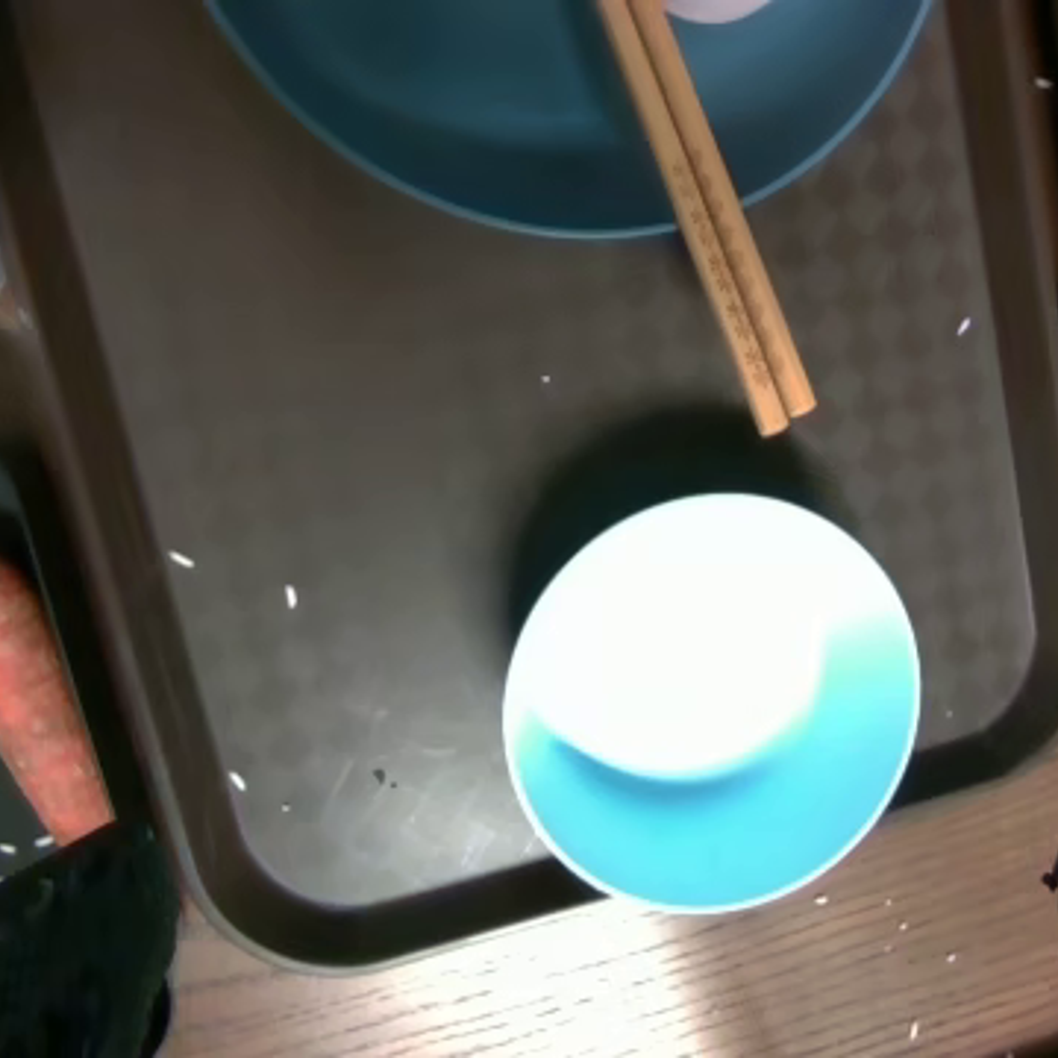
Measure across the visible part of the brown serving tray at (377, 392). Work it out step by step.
Physical size: about 30.7 cm
Edge pixels: (66, 505), (1051, 266)
Apparent size = sqrt((1051 - 66)^2 + (505 - 266)^2) = 1014 px
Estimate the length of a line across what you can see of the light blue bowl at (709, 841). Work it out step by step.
Physical size: about 12.0 cm
Edge pixels: (559, 856), (865, 551)
Apparent size = sqrt((865 - 559)^2 + (856 - 551)^2) = 432 px
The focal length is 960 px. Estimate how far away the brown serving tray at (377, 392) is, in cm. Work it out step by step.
Distance from the camera = focal length * physical size / apparent size = 960 * 30.7 / 1014 = 29.1 cm
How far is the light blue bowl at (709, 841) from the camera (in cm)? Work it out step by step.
Distance from the camera = focal length * physical size / apparent size = 960 * 12.0 / 432 = 26.7 cm
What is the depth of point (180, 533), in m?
0.276
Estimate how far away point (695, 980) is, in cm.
32.9
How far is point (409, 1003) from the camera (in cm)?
31.1
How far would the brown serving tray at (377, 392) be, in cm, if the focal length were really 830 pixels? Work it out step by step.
Distance from the camera = focal length * physical size / apparent size = 830 * 30.7 / 1014 = 25.1 cm
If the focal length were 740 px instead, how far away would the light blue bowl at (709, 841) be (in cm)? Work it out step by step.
Distance from the camera = focal length * physical size / apparent size = 740 * 12.0 / 432 = 20.6 cm
